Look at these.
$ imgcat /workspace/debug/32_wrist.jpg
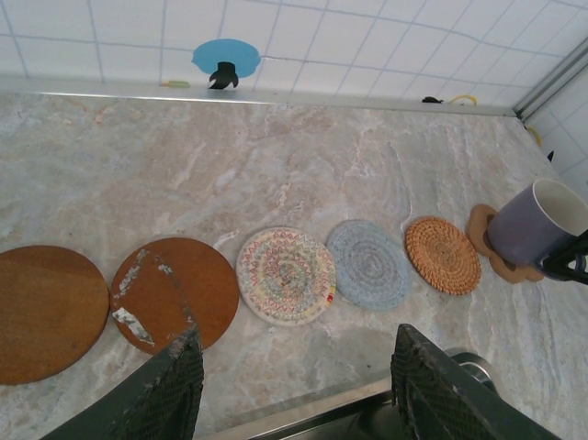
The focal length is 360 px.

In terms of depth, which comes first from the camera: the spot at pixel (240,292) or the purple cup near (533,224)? the spot at pixel (240,292)
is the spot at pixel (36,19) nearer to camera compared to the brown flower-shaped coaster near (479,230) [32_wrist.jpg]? yes
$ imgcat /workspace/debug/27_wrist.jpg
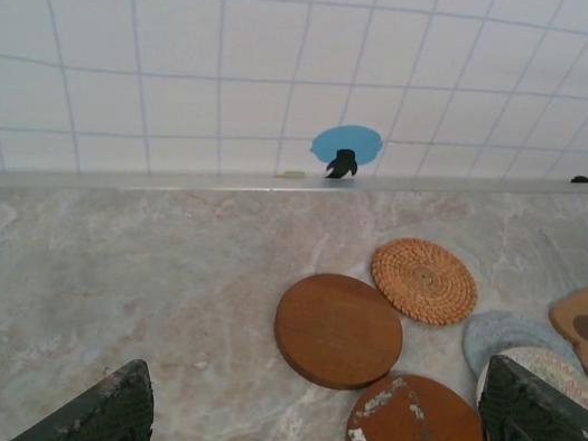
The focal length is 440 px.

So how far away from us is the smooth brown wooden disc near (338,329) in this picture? Approximately 14.4in.
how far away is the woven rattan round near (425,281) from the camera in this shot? Somewhere near 16.9in.
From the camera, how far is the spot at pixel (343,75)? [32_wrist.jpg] Looks like 22.0in.
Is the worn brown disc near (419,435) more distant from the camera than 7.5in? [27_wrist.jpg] yes
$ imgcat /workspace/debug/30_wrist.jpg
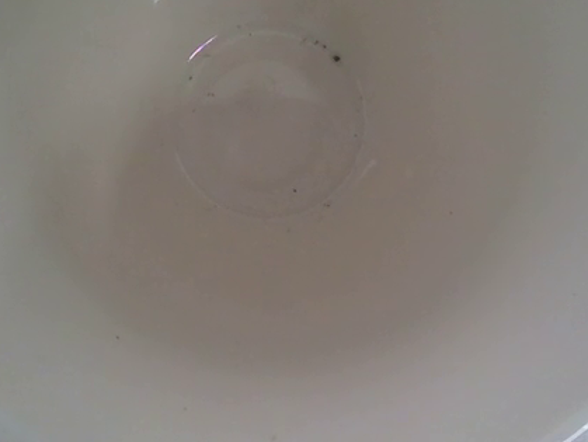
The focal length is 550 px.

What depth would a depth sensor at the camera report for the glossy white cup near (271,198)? The camera is 5.9in from the glossy white cup near (271,198).
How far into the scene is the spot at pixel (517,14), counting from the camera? The depth is 3.9in.
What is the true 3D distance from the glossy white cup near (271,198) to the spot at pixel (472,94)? I get 2.4in.
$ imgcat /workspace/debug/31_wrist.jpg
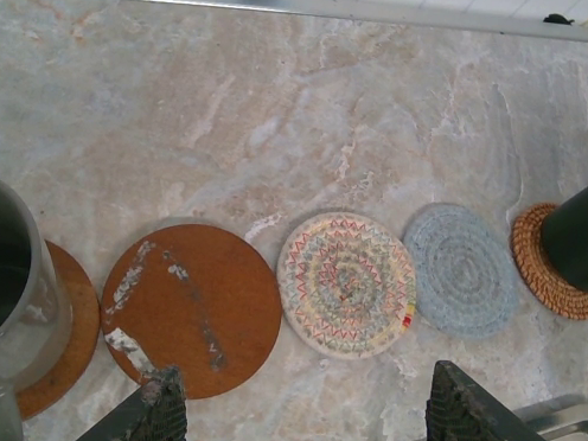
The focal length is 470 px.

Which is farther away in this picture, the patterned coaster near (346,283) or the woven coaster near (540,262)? The woven coaster is deeper.
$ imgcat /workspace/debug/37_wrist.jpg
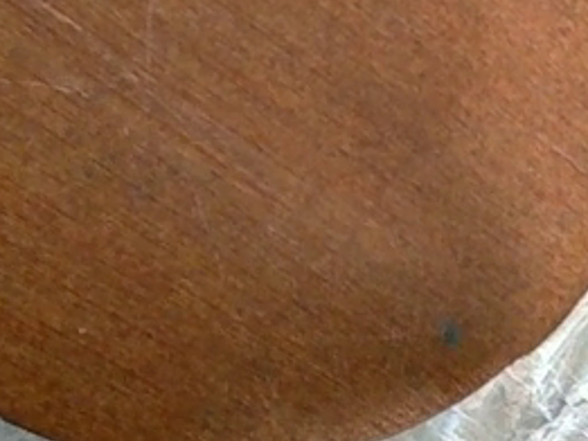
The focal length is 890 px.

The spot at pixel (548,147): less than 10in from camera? yes
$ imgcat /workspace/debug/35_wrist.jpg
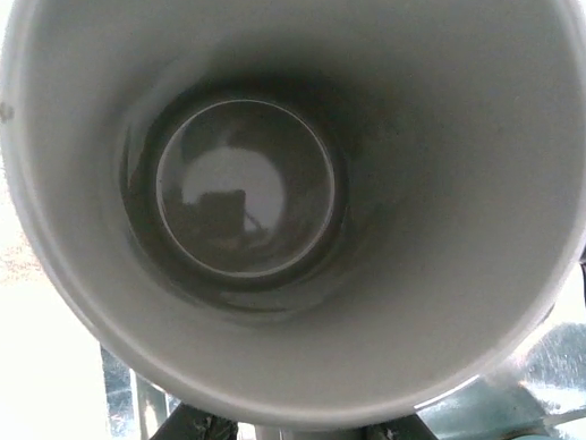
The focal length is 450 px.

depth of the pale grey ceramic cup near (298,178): The camera is 6.3in from the pale grey ceramic cup near (298,178).
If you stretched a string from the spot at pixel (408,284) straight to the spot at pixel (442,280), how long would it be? Straight line: 0.4in.
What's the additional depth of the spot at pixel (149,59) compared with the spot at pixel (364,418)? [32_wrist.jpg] Roughly 5.5in farther from the camera.
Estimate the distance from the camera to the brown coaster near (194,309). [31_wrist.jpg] 11.2in, roughly.
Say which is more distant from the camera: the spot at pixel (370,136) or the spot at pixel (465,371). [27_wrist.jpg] It would be the spot at pixel (370,136).
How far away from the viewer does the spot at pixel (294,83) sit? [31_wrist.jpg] That's 15.4in.
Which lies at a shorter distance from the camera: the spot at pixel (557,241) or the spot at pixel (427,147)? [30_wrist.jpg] The spot at pixel (557,241) is closer.
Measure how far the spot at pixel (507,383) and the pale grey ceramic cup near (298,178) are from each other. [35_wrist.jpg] roughly 5.2in
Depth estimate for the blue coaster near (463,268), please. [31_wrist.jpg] Roughly 14.3in.
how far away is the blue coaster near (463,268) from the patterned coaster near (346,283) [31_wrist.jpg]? Just about 4.0in.
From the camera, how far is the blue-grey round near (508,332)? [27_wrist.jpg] The blue-grey round near (508,332) sits about 15.6in away.
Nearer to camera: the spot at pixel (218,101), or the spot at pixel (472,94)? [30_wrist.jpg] The spot at pixel (472,94) is closest.
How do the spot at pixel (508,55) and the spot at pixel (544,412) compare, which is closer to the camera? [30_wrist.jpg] Looks like the spot at pixel (544,412).
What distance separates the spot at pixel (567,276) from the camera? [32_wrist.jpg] 15.9in.
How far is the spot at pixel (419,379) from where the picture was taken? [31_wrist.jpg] Roughly 12.8in.
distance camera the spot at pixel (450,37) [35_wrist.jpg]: Estimated at 3.3in.
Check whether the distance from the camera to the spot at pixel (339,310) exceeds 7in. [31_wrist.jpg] yes
